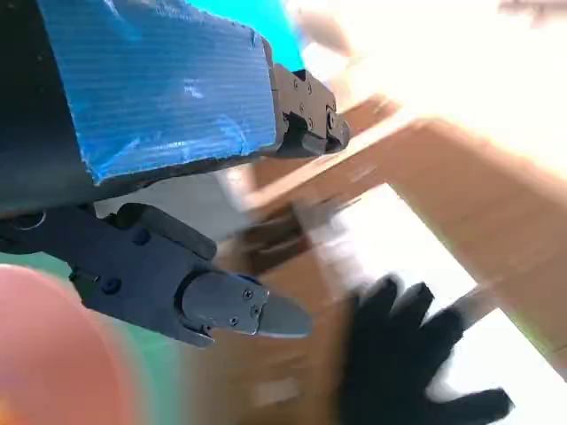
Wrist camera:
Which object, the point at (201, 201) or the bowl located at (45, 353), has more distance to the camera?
point at (201, 201)

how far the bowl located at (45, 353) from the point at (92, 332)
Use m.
0.037

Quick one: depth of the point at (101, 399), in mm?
288

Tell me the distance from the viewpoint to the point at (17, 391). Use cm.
27.6

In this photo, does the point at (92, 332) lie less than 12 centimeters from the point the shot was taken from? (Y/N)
N

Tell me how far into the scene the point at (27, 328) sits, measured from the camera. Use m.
0.278

